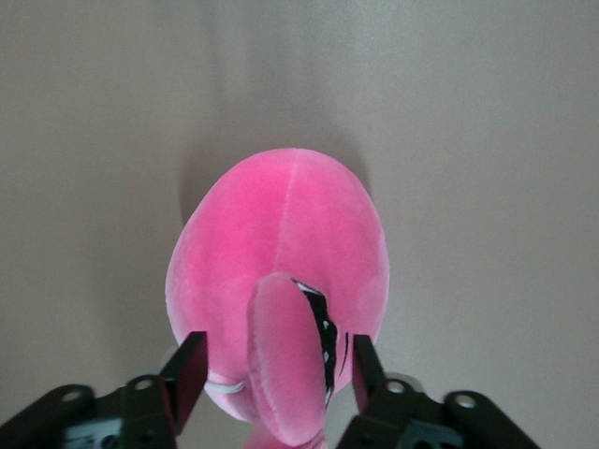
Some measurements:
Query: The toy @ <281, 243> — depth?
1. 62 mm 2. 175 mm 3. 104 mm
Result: 2
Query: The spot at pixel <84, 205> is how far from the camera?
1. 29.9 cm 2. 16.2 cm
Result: 1
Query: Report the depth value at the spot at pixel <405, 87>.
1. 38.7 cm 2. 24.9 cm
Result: 2
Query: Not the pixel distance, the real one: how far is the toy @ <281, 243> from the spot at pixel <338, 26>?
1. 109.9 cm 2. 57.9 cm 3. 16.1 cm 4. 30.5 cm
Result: 3
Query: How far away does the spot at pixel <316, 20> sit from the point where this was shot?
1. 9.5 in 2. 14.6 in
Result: 1
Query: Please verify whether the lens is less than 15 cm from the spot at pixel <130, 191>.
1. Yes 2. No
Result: 2
